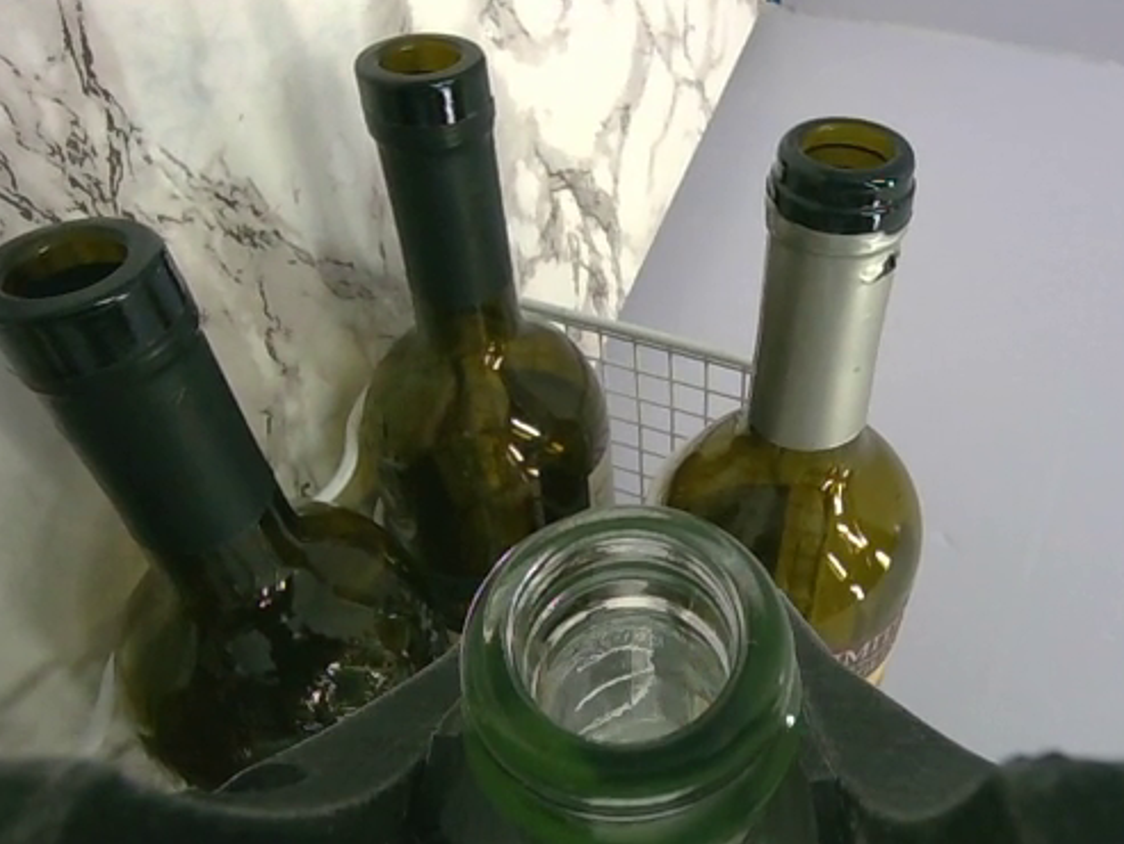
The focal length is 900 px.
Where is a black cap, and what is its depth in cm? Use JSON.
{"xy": [844, 176], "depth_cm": 16.6}
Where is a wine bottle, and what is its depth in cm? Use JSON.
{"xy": [277, 617], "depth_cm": 18.8}
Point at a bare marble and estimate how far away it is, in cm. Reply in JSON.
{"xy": [153, 78], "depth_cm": 19.0}
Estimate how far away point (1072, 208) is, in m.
0.504
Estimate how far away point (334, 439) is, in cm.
28.3
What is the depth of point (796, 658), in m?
0.106
